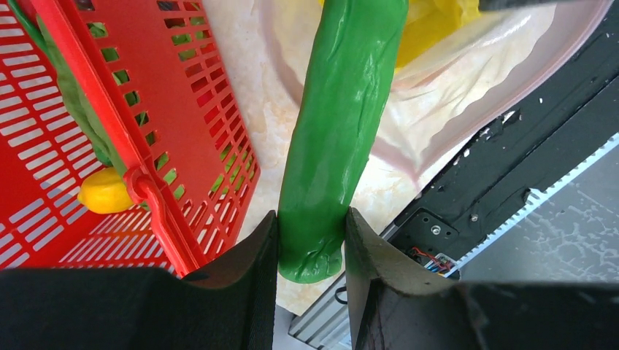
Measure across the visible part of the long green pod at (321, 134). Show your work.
Physical span: about 3.2 cm
Edge pixels: (295, 128), (371, 146)
Apparent span = sqrt((371 - 295)^2 + (146 - 128)^2) = 78 px
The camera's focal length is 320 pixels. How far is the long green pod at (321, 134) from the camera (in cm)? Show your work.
Distance = focal length * physical span / apparent span = 320 * 3.2 / 78 = 13.1 cm
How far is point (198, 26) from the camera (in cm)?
33.9
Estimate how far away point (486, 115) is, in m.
0.370
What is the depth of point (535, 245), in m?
0.442
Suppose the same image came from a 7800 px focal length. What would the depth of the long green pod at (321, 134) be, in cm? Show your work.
Distance = focal length * physical span / apparent span = 7800 * 3.2 / 78 = 320.0 cm
